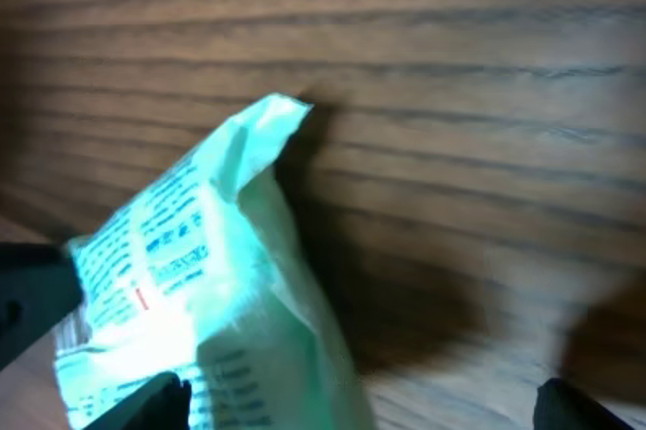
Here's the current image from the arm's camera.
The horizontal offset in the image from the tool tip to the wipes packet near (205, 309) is 0.03 m to the left.
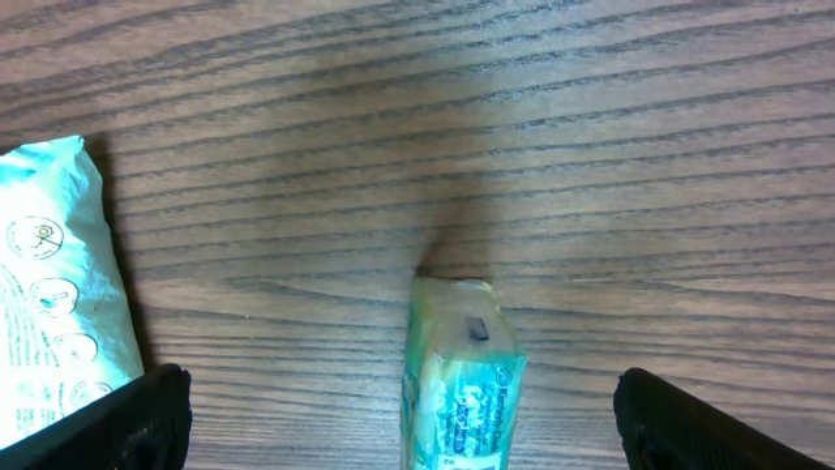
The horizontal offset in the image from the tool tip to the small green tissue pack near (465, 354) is 0.01 m to the right.
